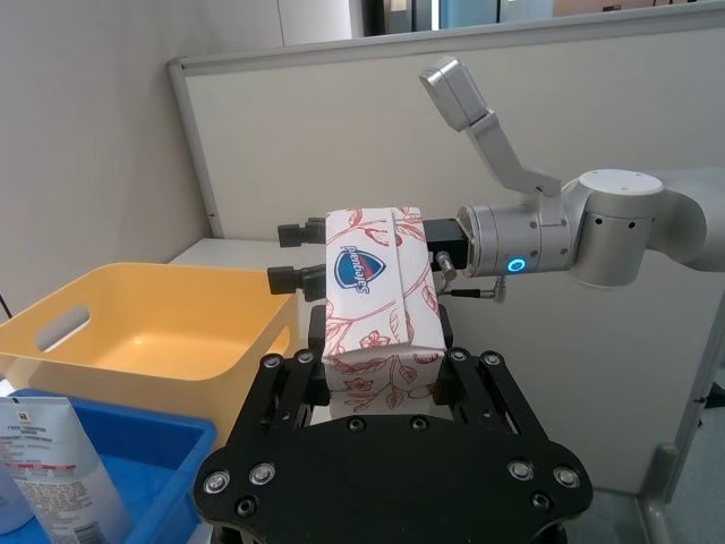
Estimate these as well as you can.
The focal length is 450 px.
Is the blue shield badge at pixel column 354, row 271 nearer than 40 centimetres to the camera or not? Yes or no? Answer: yes
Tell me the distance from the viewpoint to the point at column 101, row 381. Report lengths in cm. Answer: 40.7 centimetres
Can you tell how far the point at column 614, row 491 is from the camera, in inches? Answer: 42.0 inches
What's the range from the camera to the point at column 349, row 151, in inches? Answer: 31.8 inches
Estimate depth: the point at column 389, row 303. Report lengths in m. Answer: 0.148 metres
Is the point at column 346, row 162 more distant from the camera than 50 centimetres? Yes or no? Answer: yes
